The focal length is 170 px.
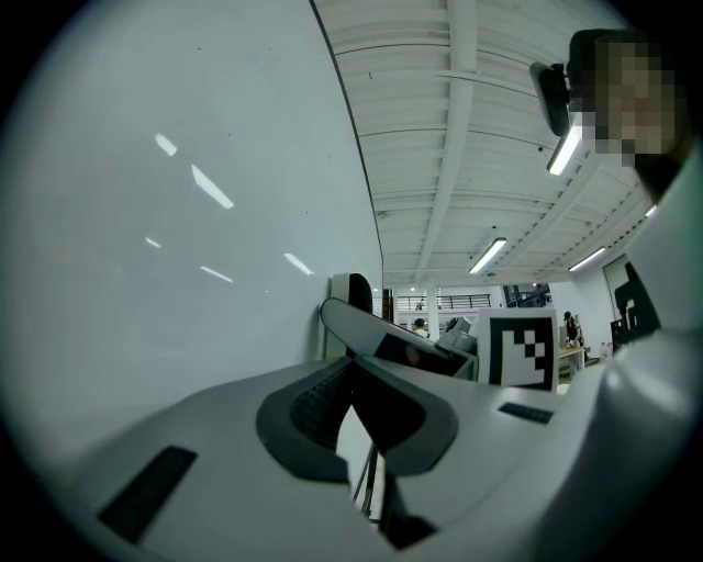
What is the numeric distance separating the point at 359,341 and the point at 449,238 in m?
2.964

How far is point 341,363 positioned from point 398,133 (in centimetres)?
179.4

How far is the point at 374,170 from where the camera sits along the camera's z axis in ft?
5.193

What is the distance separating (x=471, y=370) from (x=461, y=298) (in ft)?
14.895

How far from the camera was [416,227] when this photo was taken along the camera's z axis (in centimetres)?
239.4

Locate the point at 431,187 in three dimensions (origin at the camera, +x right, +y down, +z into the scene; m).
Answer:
(0.917, -1.092, 1.687)

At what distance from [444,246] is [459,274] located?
111.0 centimetres

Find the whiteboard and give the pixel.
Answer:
(165, 253)

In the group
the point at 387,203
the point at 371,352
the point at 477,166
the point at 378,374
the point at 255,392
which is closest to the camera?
the point at 255,392

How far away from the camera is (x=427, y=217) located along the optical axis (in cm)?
217.3

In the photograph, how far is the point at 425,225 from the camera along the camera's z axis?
233.2cm

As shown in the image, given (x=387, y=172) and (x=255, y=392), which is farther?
(x=387, y=172)

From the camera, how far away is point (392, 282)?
3.727 m

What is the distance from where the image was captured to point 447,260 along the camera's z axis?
10.172 ft

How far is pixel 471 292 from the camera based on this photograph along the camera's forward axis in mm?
3690

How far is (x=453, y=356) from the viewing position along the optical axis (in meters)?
0.093

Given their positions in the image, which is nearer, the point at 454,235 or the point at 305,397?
the point at 305,397

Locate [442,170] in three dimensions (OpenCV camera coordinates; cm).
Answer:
(94.4, -116.0, 144.0)
